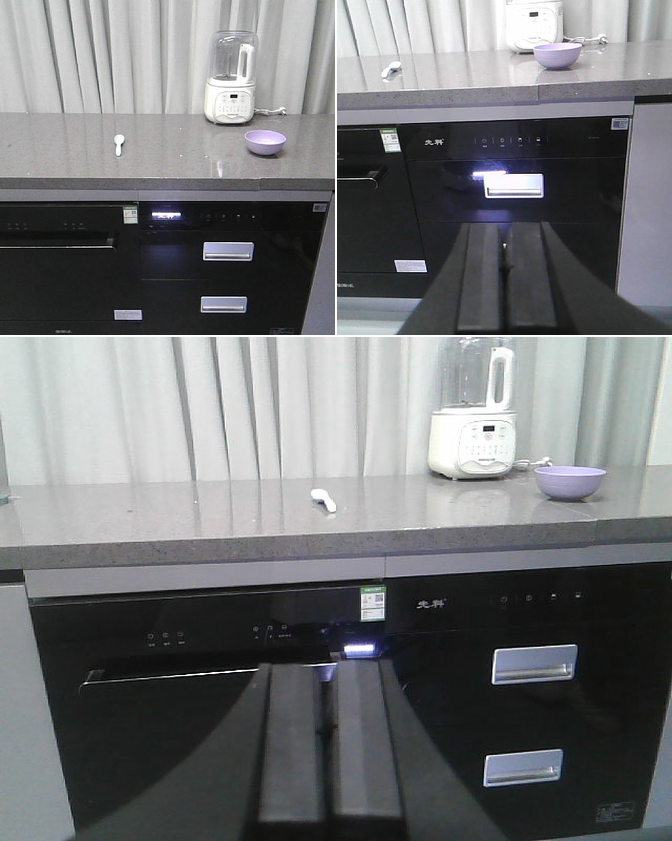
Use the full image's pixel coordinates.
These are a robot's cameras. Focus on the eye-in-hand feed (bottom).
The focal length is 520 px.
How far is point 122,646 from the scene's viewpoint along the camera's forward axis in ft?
2.911

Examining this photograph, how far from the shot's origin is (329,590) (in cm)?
90.1

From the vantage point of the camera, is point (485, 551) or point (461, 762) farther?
point (461, 762)

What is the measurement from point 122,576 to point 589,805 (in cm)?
106.2

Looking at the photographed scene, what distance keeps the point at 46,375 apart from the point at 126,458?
0.282 m

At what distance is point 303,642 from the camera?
927mm

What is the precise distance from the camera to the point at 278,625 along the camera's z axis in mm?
911

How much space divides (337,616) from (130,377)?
2.992ft

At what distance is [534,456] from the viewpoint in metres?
1.534

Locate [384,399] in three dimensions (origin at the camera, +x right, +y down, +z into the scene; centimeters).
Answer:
(17.1, -46.5, 142.9)

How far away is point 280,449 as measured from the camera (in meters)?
1.448

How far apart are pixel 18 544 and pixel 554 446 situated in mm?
1385

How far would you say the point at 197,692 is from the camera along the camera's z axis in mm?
922

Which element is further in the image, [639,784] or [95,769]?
[639,784]

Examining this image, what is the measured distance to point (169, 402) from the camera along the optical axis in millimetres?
1385

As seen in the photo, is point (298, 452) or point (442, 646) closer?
point (442, 646)

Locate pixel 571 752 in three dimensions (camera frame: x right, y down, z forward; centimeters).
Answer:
(51.1, 37.6, 107.4)
